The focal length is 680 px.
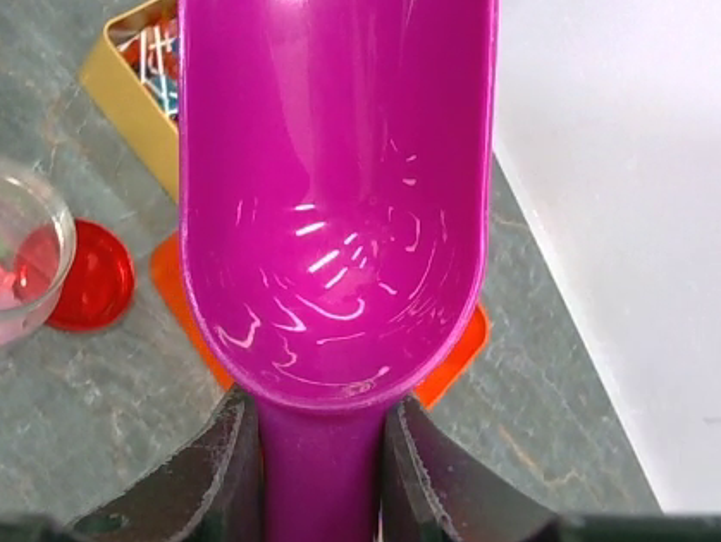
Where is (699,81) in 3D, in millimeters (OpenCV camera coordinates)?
(270, -151, 551)

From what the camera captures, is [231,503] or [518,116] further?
[518,116]

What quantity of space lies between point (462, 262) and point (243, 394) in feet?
0.16

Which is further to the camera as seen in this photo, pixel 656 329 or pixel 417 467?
pixel 656 329

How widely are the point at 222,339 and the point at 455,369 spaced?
36.6 cm

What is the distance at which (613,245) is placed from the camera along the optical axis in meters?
0.64

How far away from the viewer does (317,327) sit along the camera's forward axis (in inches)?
5.40

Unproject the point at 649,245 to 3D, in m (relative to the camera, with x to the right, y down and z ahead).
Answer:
(0.262, -0.023, 0.621)

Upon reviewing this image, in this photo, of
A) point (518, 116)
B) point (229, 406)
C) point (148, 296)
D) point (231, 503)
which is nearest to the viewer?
point (231, 503)

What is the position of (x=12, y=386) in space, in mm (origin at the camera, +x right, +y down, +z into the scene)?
(-182, 60, 342)

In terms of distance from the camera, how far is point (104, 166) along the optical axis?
409mm

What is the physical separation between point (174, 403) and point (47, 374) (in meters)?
0.07

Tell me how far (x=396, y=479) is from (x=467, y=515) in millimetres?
21

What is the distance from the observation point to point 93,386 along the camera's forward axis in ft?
1.21

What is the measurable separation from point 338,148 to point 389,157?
0.01 meters

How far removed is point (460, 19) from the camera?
12.8 cm

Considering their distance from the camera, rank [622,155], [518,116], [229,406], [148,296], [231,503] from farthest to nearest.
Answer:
1. [518,116]
2. [622,155]
3. [148,296]
4. [229,406]
5. [231,503]

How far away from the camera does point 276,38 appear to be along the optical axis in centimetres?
13.2

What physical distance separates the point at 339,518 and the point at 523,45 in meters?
0.58

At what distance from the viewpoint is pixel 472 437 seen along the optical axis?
0.55 m

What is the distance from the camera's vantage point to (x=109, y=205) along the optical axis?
0.40 m

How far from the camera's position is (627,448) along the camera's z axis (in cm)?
68.2

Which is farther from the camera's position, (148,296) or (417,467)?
(148,296)
